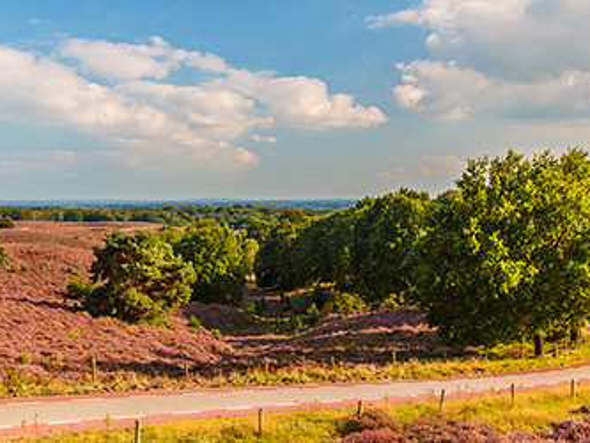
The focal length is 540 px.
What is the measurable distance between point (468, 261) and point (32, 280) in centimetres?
3912

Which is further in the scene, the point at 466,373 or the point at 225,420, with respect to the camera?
the point at 466,373

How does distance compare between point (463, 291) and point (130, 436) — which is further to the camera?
point (463, 291)

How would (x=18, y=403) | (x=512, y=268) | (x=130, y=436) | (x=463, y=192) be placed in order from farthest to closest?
(x=463, y=192) > (x=512, y=268) > (x=18, y=403) > (x=130, y=436)

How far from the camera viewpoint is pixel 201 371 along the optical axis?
33.8 meters

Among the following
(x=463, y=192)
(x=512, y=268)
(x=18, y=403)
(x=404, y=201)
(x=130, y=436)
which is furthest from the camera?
(x=404, y=201)

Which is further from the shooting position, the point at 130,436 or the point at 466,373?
the point at 466,373

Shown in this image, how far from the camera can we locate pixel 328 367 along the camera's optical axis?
1289 inches

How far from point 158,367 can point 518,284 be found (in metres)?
21.9

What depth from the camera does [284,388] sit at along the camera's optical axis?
2650cm

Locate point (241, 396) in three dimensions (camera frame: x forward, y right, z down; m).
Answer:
(24.74, -2.42, 8.06)

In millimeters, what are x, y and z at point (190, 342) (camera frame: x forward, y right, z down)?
(41408, -8008, 9367)

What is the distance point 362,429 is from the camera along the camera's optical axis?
743 inches

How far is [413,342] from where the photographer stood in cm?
4154

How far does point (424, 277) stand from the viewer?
3162cm

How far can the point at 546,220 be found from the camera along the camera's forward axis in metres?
31.8

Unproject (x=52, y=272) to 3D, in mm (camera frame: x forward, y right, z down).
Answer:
(54699, -24517, 5136)

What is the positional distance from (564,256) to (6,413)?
2929 centimetres

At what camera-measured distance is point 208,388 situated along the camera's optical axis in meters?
26.5

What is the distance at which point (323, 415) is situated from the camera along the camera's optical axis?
21.0 m

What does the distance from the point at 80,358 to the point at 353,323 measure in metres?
28.0

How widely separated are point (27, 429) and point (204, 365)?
17855 millimetres

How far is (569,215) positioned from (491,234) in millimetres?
4574
